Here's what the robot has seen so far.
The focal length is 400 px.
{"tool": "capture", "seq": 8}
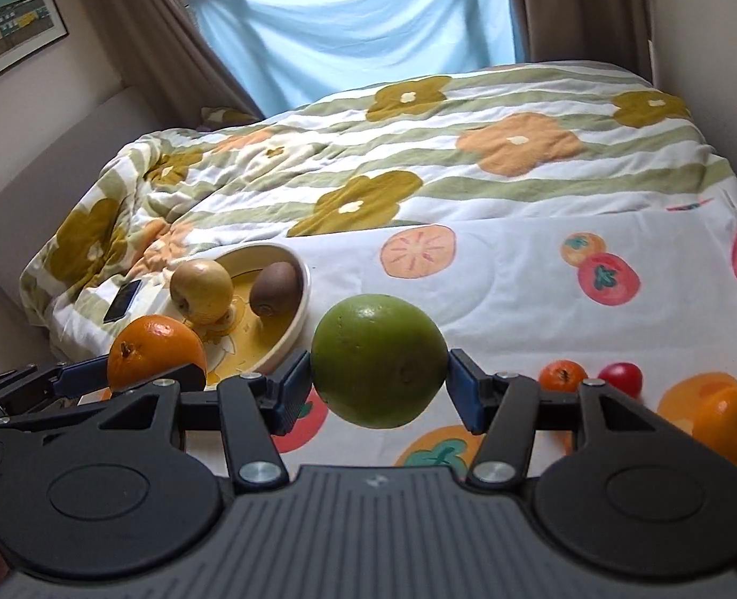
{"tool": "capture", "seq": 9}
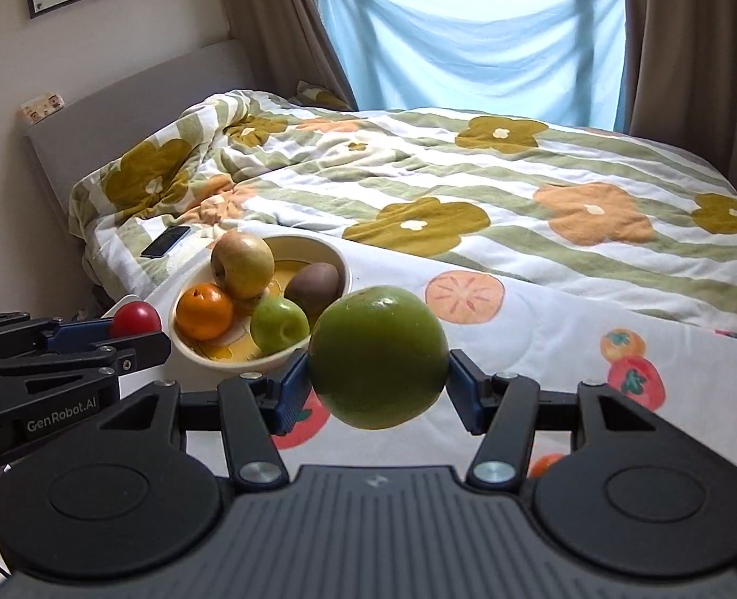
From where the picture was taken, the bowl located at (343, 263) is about 404 mm away.
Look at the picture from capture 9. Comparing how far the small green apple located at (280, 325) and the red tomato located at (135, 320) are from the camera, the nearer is the red tomato.
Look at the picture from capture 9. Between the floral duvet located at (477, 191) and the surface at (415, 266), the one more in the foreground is the surface at (415, 266).
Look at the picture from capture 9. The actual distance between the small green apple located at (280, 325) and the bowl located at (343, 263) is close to 103 mm.
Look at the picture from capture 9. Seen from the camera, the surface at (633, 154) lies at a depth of 903 mm.
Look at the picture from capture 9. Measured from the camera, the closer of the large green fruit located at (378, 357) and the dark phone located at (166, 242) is the large green fruit.
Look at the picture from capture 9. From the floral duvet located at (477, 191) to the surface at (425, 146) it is 344 mm.
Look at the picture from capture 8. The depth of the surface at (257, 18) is 1332 mm.
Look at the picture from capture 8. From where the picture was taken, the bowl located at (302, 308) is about 354 mm away.
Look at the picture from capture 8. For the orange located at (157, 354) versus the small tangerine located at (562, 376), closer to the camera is the orange.
